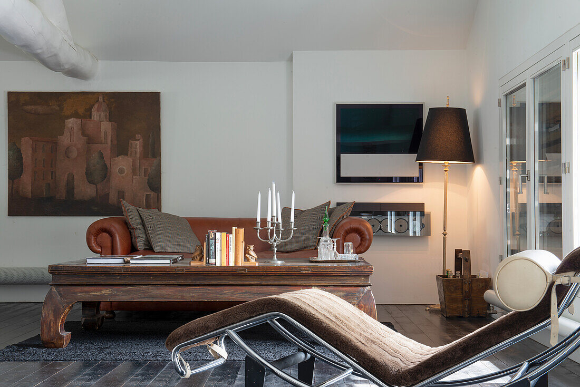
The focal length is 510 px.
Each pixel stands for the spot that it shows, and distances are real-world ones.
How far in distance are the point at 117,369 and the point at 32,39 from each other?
255 centimetres

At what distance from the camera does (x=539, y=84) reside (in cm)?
340

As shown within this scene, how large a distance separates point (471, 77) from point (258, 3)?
2.11m

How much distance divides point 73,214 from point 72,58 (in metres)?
1.55

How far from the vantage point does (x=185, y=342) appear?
1.56 meters

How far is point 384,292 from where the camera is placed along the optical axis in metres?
4.92

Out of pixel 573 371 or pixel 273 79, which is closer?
pixel 573 371

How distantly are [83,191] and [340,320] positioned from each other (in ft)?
13.6

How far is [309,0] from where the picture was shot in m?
4.59

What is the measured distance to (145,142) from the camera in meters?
5.13

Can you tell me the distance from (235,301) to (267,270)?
3.39ft

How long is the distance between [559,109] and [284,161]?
268cm

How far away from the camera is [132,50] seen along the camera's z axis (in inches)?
199

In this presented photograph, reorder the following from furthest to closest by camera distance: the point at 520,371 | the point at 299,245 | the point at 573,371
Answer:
the point at 299,245 → the point at 573,371 → the point at 520,371

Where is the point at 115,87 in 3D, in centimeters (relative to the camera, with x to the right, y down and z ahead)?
(-178, -108, 515)

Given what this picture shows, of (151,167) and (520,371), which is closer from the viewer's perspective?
(520,371)

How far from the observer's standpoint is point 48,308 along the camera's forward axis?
302 cm

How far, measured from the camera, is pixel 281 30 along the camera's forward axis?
4844 millimetres

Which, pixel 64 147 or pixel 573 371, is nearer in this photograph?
pixel 573 371

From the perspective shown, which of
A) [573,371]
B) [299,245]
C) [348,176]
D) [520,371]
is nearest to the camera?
[520,371]

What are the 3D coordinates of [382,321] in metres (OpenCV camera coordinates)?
(0.73, 1.01, 4.01)

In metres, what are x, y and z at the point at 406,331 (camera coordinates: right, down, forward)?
(0.83, 0.98, 3.60)

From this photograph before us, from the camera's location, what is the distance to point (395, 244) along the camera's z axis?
16.1 feet
